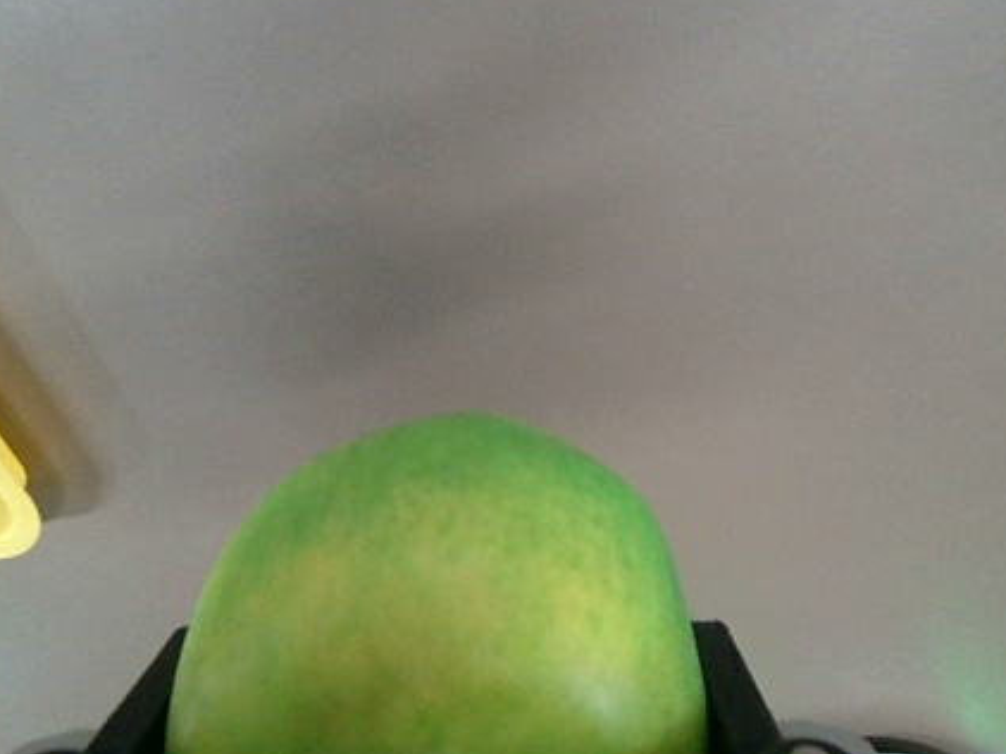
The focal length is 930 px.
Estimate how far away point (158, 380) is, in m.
0.45
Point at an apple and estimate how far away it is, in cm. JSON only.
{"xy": [442, 683], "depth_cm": 11.0}
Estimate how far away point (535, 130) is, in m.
0.36
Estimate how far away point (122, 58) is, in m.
0.35
